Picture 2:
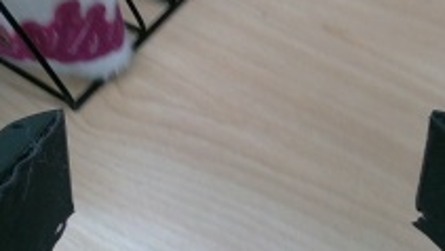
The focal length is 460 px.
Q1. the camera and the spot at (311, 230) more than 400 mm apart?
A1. No

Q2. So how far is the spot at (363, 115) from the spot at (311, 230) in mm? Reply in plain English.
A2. Roughly 72 mm in a straight line.

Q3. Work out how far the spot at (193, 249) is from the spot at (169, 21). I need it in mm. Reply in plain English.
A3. Best guess: 143 mm.

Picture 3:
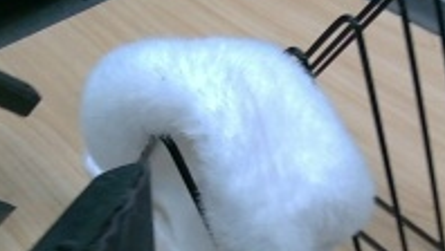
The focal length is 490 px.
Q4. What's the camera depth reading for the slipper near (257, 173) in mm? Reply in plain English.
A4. 132 mm, roughly.

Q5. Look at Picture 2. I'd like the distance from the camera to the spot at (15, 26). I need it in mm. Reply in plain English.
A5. 215 mm, roughly.

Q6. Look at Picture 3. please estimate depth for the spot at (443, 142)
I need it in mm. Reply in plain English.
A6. The depth is 386 mm.

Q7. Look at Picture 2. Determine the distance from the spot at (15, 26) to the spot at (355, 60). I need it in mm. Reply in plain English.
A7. I get 184 mm.

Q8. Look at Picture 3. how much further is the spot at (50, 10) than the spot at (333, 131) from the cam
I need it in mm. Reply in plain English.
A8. It's 1509 mm farther away.

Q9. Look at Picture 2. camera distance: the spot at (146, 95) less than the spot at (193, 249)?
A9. No

